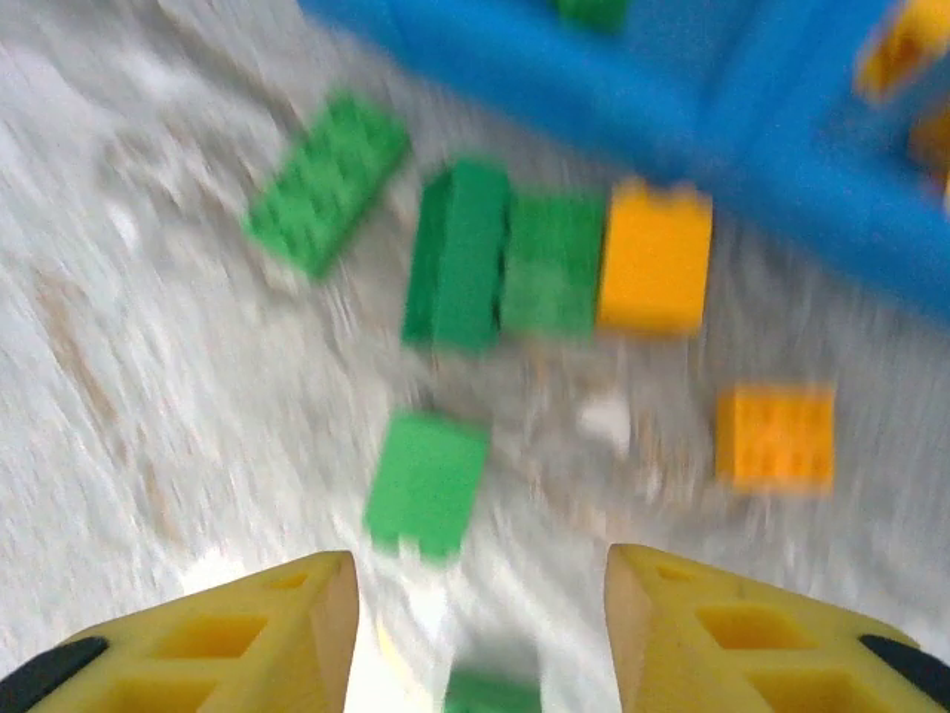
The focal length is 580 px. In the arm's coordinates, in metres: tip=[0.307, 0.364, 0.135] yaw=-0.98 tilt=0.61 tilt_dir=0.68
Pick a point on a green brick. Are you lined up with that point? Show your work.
Green brick: at (472, 691)
Spot straight below the gripper: (503, 508)
Offset right in the image ≈ -0.010 m
Offset up in the image ≈ -0.057 m
Image right, in the arm's axes = (cos(yaw), sin(yaw)) = (cos(-0.98), sin(-0.98)) = (0.557, -0.830)
Image up, in the arm's axes = (-sin(yaw), cos(yaw)) = (0.830, 0.557)
Move = offset right × image right + offset up × image up = -0.010 × (0.557, -0.830) + (-0.057) × (0.830, 0.557) = (-0.053, -0.023) m
Goal = tip + move = (0.307, 0.364) + (-0.053, -0.023) = (0.254, 0.341) m
Distance to move = √((-0.053)² + (-0.023)²) = 0.058 m
Lined up (within 0.02 m)? 0.058 ≥ 0.02, so no
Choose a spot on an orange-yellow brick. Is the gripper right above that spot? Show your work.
Orange-yellow brick: at (661, 230)
Spot straight below the gripper: (503, 508)
Offset right in the image ≈ 0.053 m
Offset up in the image ≈ 0.088 m
Image right, in the arm's axes = (cos(yaw), sin(yaw)) = (cos(-0.98), sin(-0.98)) = (0.557, -0.830)
Image up, in the arm's axes = (-sin(yaw), cos(yaw)) = (0.830, 0.557)
Move = offset right × image right + offset up × image up = 0.053 × (0.557, -0.830) + 0.088 × (0.830, 0.557) = (0.103, 0.005) m
Goal = tip + move = (0.307, 0.364) + (0.103, 0.005) = (0.410, 0.369) m
Distance to move = √(0.103² + 0.005²) = 0.103 m
Lined up (within 0.02 m)? 0.103 ≥ 0.02, so no
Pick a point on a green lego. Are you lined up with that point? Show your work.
Green lego: at (342, 162)
Spot straight below the gripper: (503, 508)
Offset right in the image ≈ -0.054 m
Offset up in the image ≈ 0.123 m
Image right, in the arm's axes = (cos(yaw), sin(yaw)) = (cos(-0.98), sin(-0.98)) = (0.557, -0.830)
Image up, in the arm's axes = (-sin(yaw), cos(yaw)) = (0.830, 0.557)
Move = offset right × image right + offset up × image up = -0.054 × (0.557, -0.830) + 0.123 × (0.830, 0.557) = (0.072, 0.113) m
Goal = tip + move = (0.307, 0.364) + (0.072, 0.113) = (0.379, 0.477) m
Distance to move = √(0.072² + 0.113²) = 0.134 m
Lined up (within 0.02 m)? 0.134 ≥ 0.02, so no
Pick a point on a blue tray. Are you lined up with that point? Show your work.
Blue tray: at (720, 95)
Spot straight below the gripper: (503, 508)
Offset right in the image ≈ 0.063 m
Offset up in the image ≈ 0.113 m
Image right, in the arm's axes = (cos(yaw), sin(yaw)) = (cos(-0.98), sin(-0.98)) = (0.557, -0.830)
Image up, in the arm's axes = (-sin(yaw), cos(yaw)) = (0.830, 0.557)
Move = offset right × image right + offset up × image up = 0.063 × (0.557, -0.830) + 0.113 × (0.830, 0.557) = (0.129, 0.011) m
Goal = tip + move = (0.307, 0.364) + (0.129, 0.011) = (0.436, 0.375) m
Distance to move = √(0.129² + 0.011²) = 0.129 m
Lined up (within 0.02 m)? 0.129 ≥ 0.02, so no
